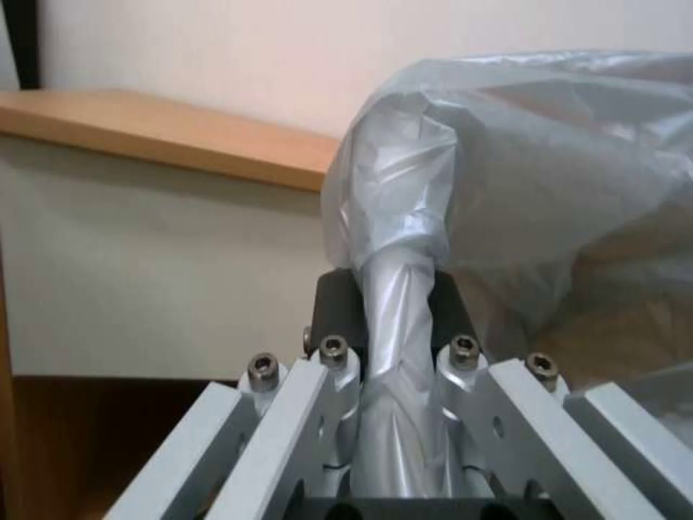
### depth from camera for the surface at column 209, row 162
In meters, please. Return JSON.
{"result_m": 0.251}

### depth from camera for the surface at column 291, row 58
In meters, please. Return JSON.
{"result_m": 0.570}

### depth from camera for the surface at column 113, row 27
In meters, please. Return JSON.
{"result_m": 0.500}

### depth from camera for the surface at column 203, row 71
In meters, please. Return JSON.
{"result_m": 0.542}

### depth from camera for the surface at column 128, row 144
In meters, please. Return JSON.
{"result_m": 0.237}

### depth from camera for the surface at column 1, row 100
In meters, please. Return JSON.
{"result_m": 0.230}

### Camera distance of the surface at column 569, row 478? In meters, please. Return JSON.
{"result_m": 0.061}

### What's the as-the-crow-flies distance from the surface at column 569, row 478 to the surface at column 291, row 58? In meters, please. Return JSON.
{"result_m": 0.592}

